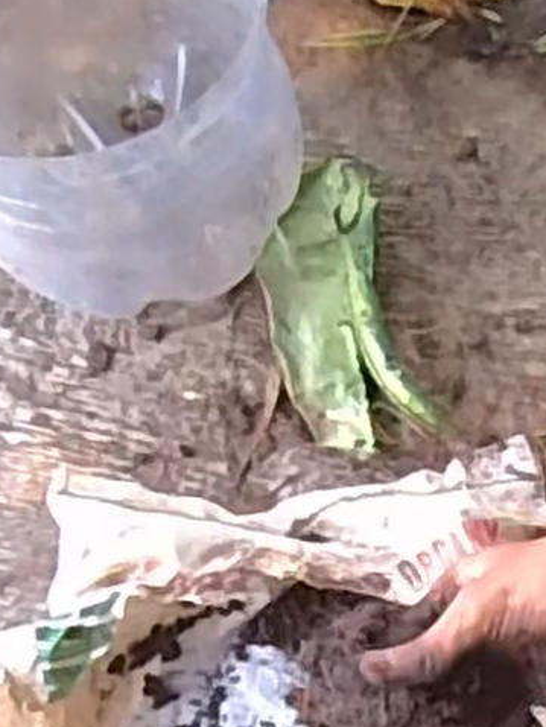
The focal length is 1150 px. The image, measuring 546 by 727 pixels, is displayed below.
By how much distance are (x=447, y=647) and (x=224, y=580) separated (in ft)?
0.801

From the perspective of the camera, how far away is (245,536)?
72.9 centimetres

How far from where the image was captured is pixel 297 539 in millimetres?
733

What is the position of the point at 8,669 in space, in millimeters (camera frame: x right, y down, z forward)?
(-153, 179, 687)

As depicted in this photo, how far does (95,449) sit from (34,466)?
4.4 cm

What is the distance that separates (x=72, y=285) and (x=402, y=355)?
0.757 feet

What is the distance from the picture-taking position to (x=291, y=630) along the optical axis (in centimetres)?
76.5

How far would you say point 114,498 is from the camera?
2.406 feet

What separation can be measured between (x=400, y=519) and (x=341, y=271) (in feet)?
0.701

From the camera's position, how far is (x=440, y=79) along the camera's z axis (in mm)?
925

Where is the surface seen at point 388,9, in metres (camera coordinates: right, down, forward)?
(0.098, -0.296, 0.964)

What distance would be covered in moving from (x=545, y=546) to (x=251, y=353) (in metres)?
0.387

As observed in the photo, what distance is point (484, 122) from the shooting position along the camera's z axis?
90.5 centimetres

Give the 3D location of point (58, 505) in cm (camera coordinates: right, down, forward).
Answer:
(-13.0, 8.7, 72.1)

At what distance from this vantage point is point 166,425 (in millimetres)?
840

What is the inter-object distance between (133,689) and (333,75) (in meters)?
0.503

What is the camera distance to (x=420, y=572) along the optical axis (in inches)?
28.39

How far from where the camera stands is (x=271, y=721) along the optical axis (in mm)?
745
